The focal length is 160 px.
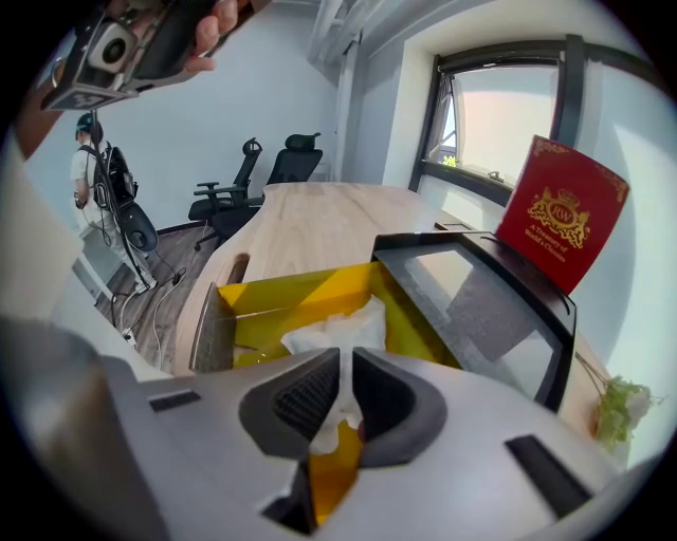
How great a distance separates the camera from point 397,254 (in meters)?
0.163

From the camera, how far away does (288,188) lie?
61.7 cm

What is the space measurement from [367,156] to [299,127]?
2.921 ft

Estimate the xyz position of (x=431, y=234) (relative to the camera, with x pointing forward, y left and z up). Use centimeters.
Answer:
(17.7, -10.6, 4.2)

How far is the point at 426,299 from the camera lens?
119 mm

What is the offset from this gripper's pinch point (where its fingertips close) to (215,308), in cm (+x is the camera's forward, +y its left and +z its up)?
(0.5, 10.3, 1.9)

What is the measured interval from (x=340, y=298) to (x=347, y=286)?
0.018m

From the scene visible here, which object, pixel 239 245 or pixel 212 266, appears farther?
pixel 239 245

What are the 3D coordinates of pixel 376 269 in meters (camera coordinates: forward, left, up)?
(0.172, -0.035, -0.002)

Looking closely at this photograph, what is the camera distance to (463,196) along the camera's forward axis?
0.789 meters

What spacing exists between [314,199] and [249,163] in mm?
1270

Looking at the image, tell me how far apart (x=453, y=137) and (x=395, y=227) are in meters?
1.241

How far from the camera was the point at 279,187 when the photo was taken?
0.630 meters

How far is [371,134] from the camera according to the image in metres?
1.088

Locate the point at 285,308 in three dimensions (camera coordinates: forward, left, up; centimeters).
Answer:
(16.6, 6.5, -4.3)

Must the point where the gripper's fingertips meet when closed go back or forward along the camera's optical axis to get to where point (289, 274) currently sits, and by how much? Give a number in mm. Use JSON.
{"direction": "forward", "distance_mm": 109}

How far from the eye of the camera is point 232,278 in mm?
200

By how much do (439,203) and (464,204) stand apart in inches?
8.11

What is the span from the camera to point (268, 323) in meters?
0.152

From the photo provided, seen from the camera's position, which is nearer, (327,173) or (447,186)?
(447,186)

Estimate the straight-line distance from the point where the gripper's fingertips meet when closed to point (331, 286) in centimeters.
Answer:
7.0

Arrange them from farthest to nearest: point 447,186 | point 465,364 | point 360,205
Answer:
point 447,186
point 360,205
point 465,364

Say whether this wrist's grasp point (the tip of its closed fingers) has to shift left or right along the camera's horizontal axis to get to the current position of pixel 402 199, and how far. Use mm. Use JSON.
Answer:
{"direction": "right", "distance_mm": 256}

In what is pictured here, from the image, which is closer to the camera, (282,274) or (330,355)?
(330,355)

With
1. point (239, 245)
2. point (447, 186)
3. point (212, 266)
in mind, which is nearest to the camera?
point (212, 266)

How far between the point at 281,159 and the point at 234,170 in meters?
0.812

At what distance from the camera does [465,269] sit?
154 millimetres
